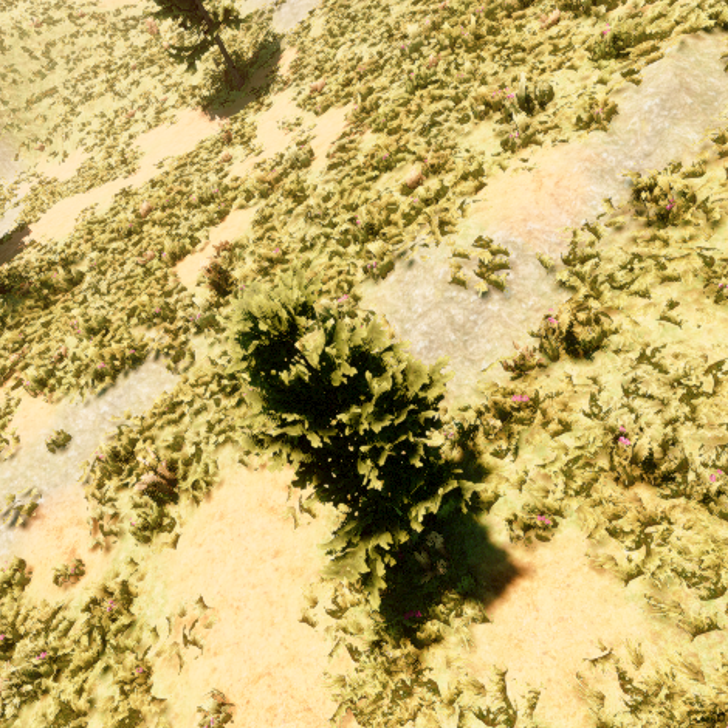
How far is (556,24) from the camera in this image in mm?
8642

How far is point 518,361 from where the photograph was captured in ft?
19.8

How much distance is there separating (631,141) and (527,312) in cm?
265

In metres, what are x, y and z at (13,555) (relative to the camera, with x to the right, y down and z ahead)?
(-5.90, 3.21, 8.05)

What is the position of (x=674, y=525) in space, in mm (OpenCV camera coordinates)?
(2774, 1450, 4638)

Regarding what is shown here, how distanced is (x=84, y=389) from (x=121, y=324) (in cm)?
157

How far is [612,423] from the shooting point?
535 cm

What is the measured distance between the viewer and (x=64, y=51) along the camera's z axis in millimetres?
20922

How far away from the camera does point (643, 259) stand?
604cm

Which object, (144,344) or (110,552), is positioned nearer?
(110,552)

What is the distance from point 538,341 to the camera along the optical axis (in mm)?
6217

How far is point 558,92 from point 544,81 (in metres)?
0.48

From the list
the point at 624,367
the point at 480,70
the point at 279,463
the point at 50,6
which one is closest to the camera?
the point at 279,463

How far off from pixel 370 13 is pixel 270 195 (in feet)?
23.8

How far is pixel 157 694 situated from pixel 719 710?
221 inches

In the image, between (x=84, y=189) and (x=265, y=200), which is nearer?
(x=265, y=200)

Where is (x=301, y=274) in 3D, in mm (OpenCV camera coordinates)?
(-437, -612, 3366)

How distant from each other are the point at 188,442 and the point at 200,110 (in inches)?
550

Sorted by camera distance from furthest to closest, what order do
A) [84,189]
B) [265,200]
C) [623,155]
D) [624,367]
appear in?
1. [84,189]
2. [265,200]
3. [623,155]
4. [624,367]

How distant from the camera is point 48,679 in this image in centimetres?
643

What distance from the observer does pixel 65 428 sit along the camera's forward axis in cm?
894

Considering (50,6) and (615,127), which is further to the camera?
(50,6)

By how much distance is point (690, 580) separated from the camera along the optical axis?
4.30 metres
